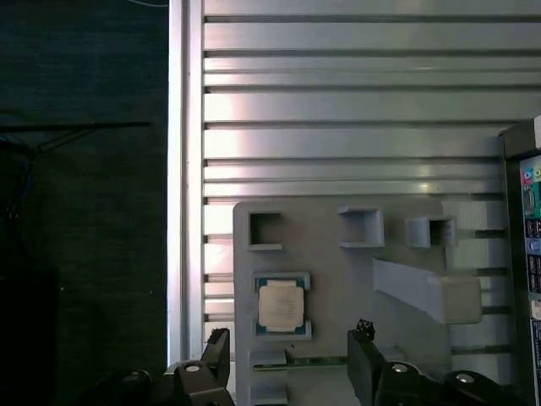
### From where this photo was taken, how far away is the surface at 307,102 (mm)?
About 359 millimetres from the camera.

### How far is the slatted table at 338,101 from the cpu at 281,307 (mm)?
222 millimetres

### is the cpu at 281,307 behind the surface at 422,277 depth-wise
yes

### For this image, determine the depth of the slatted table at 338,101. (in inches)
The slatted table at 338,101 sits about 14.2 inches away.

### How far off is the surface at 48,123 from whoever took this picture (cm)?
121.5 centimetres or so.

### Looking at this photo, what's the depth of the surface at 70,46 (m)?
About 1.237 metres from the camera.

